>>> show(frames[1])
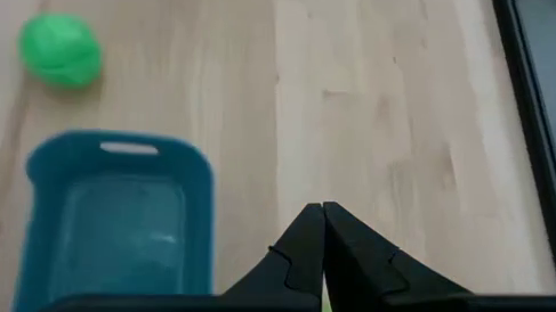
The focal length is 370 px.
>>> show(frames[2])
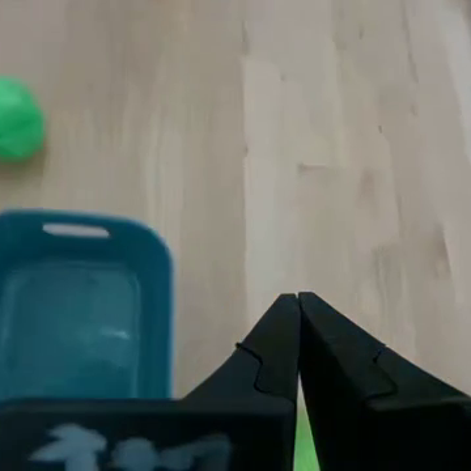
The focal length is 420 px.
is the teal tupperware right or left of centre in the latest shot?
Left.
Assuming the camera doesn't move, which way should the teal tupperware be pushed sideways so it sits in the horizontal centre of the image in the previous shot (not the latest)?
Right.
